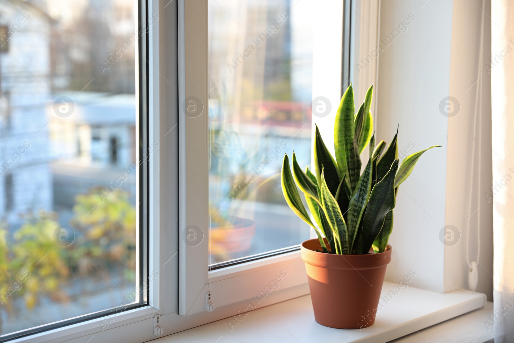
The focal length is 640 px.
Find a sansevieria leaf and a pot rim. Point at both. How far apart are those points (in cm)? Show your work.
Sansevieria leaf: at (346, 139), depth ≈ 116.7 cm
Pot rim: at (343, 258), depth ≈ 112.9 cm
Difference in the image plane ≈ 21.1 cm
Depth difference = 116.7 - 112.9 = 3.8 cm
Total distance = sqrt(difference in the image plane^2 + depth difference^2) = sqrt(21.1^2 + 3.8^2) = 21.4 cm
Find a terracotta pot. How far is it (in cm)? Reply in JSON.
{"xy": [344, 286], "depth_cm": 114.3}
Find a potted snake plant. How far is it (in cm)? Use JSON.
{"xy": [347, 216], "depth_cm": 114.2}
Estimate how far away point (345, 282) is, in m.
1.140
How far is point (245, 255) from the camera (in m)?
1.306
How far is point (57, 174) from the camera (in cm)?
103.3
